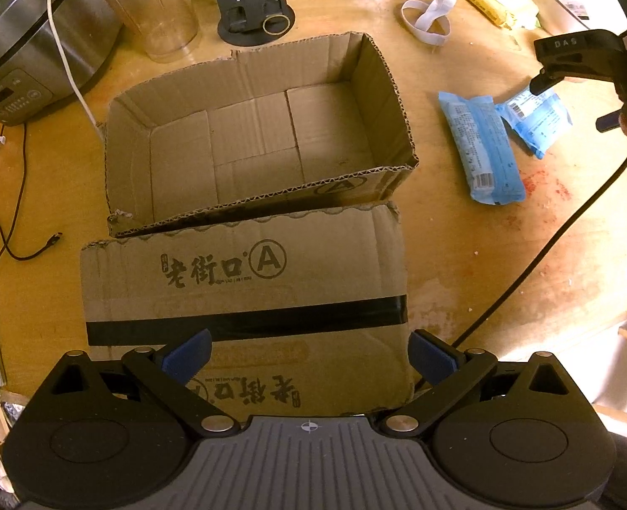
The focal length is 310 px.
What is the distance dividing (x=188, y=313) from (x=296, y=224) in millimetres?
86

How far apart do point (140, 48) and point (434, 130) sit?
368 mm

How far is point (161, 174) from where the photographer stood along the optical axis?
0.884 ft

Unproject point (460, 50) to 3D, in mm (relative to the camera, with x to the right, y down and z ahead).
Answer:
(180, -249, 291)

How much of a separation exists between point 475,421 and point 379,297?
5.10 inches

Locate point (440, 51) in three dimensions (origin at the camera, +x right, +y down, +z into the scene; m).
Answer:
(0.151, -0.241, 0.290)

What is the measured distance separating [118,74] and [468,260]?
45.4cm

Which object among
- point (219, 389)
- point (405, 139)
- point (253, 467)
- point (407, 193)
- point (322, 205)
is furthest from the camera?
point (407, 193)

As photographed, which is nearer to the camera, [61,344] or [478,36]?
[61,344]

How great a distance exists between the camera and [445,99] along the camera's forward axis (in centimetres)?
26.6

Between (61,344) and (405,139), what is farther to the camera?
(61,344)

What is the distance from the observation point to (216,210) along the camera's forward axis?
202mm

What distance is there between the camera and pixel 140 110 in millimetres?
237

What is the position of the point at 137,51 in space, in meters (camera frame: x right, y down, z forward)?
(-0.222, -0.261, 0.288)

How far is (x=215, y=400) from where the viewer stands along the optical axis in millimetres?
177

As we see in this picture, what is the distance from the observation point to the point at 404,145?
0.671ft

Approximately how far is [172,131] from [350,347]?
0.259 metres

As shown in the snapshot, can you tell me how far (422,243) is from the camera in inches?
10.72

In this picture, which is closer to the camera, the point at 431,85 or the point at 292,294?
the point at 292,294

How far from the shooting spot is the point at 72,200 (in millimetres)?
274

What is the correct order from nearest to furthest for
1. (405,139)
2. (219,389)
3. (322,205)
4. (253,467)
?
(253,467)
(219,389)
(405,139)
(322,205)

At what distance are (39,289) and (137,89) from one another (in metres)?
0.261

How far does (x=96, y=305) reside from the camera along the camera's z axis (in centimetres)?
17.9
